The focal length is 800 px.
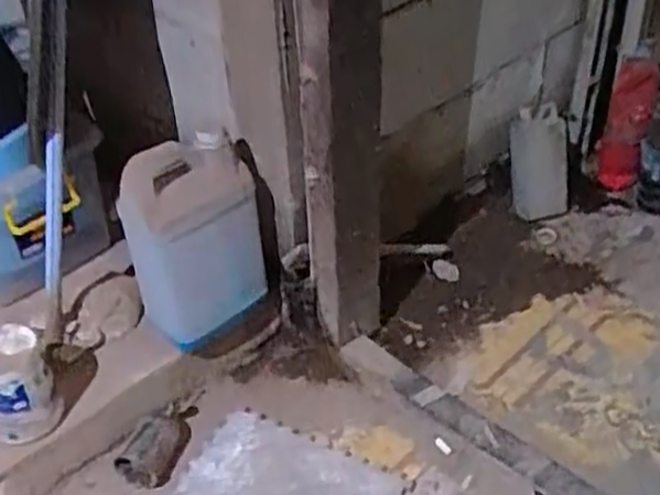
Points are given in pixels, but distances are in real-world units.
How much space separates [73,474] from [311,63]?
2.127 feet

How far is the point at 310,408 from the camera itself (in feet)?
4.008

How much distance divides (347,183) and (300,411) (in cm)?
37.5

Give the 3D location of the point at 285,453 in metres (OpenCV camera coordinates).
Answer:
(-0.063, 0.297, 1.151)

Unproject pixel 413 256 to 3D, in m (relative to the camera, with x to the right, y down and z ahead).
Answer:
(0.146, 0.015, 1.392)

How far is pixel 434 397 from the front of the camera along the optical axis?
3.920 feet

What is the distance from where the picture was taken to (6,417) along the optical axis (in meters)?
1.042

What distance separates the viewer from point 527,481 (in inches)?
42.92

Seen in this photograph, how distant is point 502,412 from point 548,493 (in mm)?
154

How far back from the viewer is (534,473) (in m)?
1.089

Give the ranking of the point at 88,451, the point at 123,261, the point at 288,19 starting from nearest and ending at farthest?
the point at 288,19 < the point at 88,451 < the point at 123,261

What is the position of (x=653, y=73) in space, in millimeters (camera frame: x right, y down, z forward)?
(600, -322, 1466)

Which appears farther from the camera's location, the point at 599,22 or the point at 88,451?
the point at 599,22

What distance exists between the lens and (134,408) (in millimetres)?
1165

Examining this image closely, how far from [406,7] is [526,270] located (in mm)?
556

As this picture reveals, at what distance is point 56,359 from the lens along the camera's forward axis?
115.6cm

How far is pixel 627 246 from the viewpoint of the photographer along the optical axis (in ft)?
4.838

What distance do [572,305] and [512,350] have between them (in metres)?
0.153

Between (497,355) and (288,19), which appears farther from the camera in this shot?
(497,355)

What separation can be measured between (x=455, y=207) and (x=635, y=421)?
548mm

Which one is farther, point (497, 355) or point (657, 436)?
point (497, 355)

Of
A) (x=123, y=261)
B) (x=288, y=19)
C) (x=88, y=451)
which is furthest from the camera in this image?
(x=123, y=261)

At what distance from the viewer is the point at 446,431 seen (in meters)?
1.155
